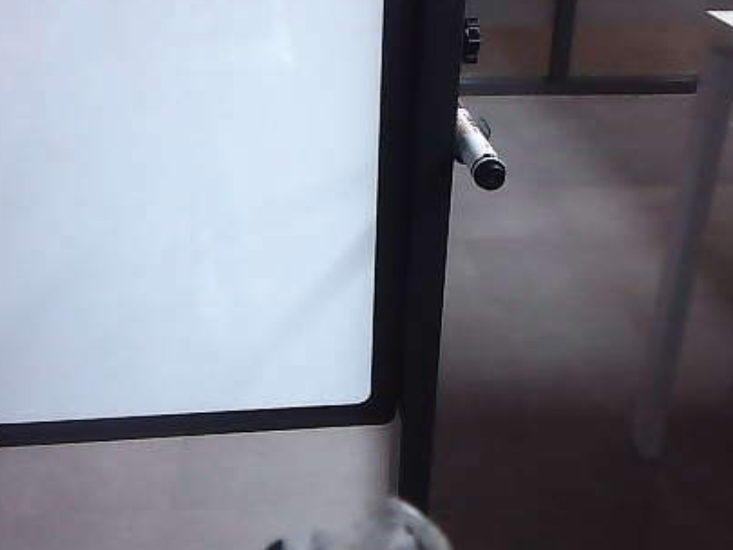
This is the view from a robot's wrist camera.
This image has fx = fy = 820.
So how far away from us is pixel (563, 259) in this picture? About 210.6 cm.
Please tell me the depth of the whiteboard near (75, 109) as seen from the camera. It's 40.3 cm away.
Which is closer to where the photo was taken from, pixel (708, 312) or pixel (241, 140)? Pixel (241, 140) is the nearer one.
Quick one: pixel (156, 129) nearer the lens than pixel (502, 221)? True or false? true
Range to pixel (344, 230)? About 45.5 cm.
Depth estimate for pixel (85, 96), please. About 40.1 cm from the camera.
